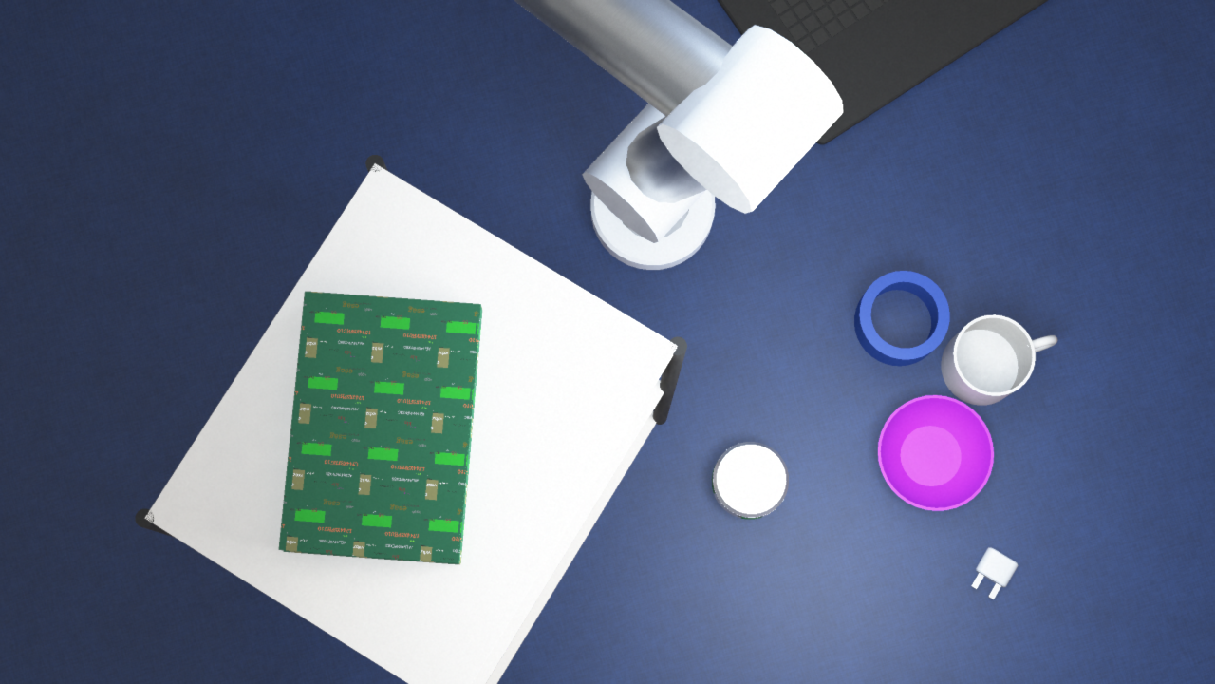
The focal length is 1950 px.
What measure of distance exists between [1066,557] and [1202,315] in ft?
1.059

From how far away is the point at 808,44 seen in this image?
90.03 inches

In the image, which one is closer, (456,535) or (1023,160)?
(456,535)

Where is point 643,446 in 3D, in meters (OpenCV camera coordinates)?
(0.040, 0.118, 2.222)

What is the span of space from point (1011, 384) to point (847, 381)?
18.7 cm

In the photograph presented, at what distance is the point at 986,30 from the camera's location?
229.2cm

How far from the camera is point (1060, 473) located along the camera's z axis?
2219 mm

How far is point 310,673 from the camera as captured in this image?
7.145 feet

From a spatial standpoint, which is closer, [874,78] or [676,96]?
[676,96]

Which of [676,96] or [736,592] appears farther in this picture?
[736,592]

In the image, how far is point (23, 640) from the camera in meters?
2.182

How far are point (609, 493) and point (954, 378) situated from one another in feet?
1.334

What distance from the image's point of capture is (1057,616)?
7.194 ft

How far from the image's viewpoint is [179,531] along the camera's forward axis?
1702 millimetres

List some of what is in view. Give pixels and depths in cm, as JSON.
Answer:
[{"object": "can", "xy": [750, 480], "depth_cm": 218.1}]

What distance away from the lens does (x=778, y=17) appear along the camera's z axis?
2293 mm

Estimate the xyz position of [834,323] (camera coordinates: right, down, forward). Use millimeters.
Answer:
(261, -21, 2246)

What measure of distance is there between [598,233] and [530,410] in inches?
21.44
